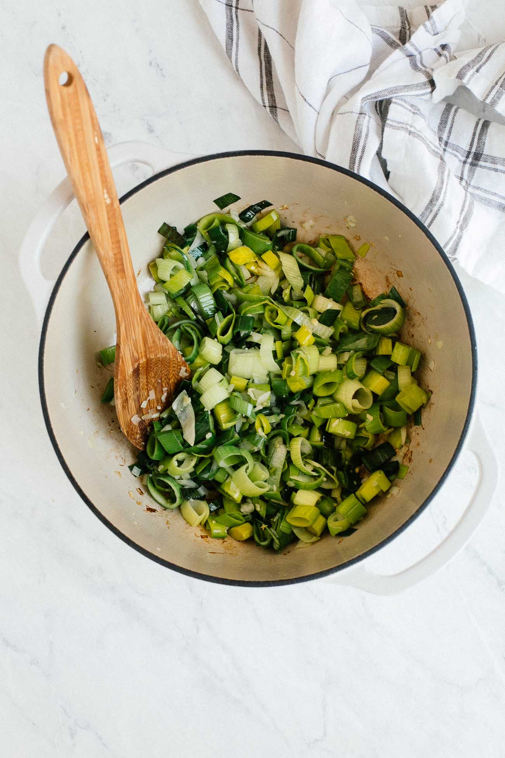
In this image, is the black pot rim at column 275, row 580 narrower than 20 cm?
no
